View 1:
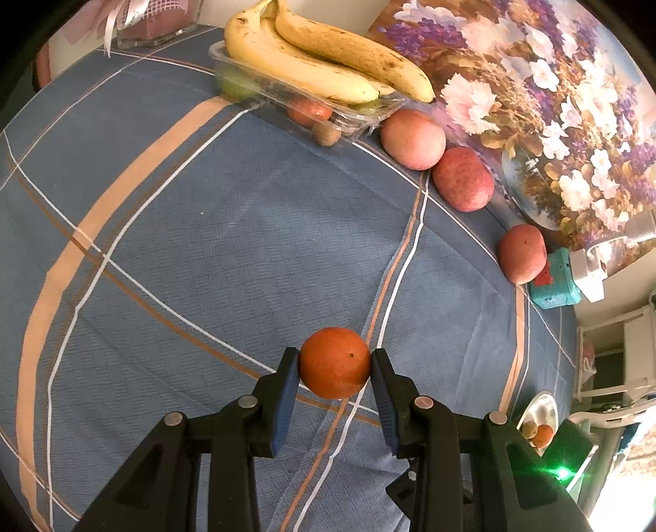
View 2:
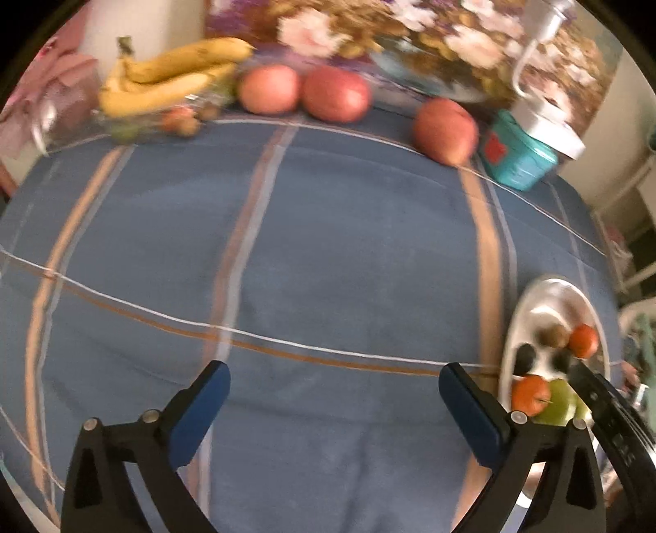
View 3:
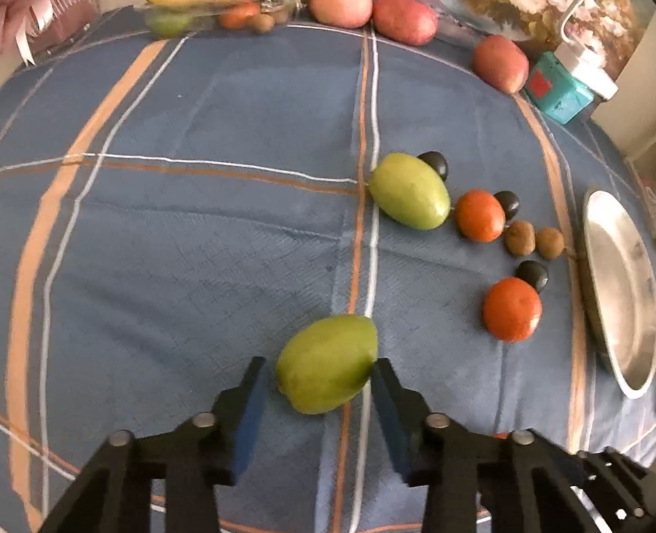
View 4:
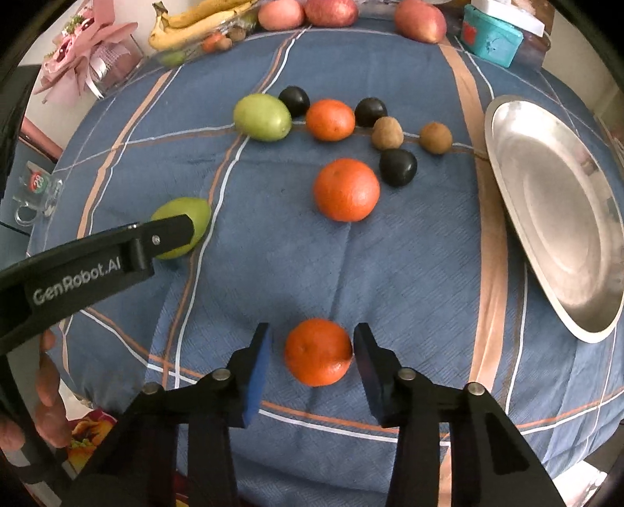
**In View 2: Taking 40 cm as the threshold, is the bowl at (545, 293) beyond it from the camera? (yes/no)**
No.

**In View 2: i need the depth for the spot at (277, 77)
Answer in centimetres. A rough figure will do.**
About 19 cm from the camera.

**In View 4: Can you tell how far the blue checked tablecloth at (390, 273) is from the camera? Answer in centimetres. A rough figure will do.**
Roughly 13 cm.

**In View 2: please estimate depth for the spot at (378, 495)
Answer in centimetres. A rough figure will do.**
It's 12 cm away.

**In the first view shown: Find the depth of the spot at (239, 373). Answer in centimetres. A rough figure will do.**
Somewhere near 14 cm.

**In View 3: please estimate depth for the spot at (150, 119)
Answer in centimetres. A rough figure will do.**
It's 17 cm away.

